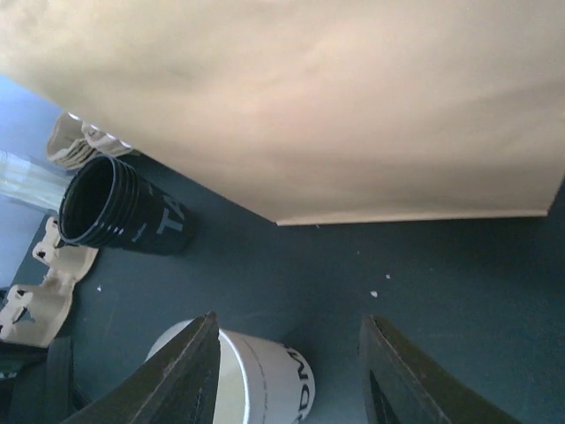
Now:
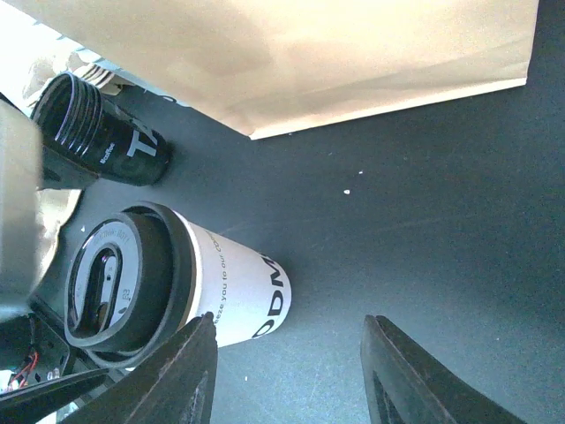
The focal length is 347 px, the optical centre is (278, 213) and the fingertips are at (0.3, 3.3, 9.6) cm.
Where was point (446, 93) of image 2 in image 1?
[472, 213]
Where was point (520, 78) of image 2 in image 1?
[541, 210]
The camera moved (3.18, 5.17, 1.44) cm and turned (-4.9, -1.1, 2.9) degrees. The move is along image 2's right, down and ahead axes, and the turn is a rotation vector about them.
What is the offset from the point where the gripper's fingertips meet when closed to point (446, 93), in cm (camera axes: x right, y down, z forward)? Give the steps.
Same point in image 1: (472, 213)
Lens distortion: small
With the camera's turn undone = (472, 213) rotated by (4.9, 1.1, -2.9) degrees = (481, 173)
Parallax in y = 173 − 93 = 80 px
Pixels from centre = 173 − 213 = -40 px
Depth = (focal length × move down − pixels from centre × move ahead) / parallax = (347 × 5.17 − (-40) × 1.44) / 80 = (1793.99 − (-57.6)) / 80 = 1851.59 / 80 = 23.1 cm
Right of the camera ≈ 11.3 cm
Down from the camera ≈ -8.1 cm
From the fingertips = (right, down, depth) − fingertips = (11.3, -8.1, 23.1) − (0.3, 3.3, 9.6) = (11.0, -11.4, 13.5) cm
Between the fingers? no
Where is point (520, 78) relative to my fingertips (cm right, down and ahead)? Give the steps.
Same point in image 1: (541, 210)
Lens distortion: small
With the camera's turn undone = (541, 210) rotated by (4.9, 1.1, -2.9) degrees = (552, 166)
Parallax in y = 166 − 78 = 88 px
Pixels from centre = 166 − 213 = -47 px
Depth = (focal length × move down − pixels from centre × move ahead) / parallax = (347 × 5.17 − (-47) × 1.44) / 88 = (1793.99 − (-67.68)) / 88 = 1861.67 / 88 = 21.2 cm
Right of the camera ≈ 15.0 cm
Down from the camera ≈ -8.3 cm
From the fingertips = (right, down, depth) − fingertips = (15.0, -8.3, 21.2) − (0.3, 3.3, 9.6) = (14.7, -11.6, 11.6) cm
Between the fingers? no
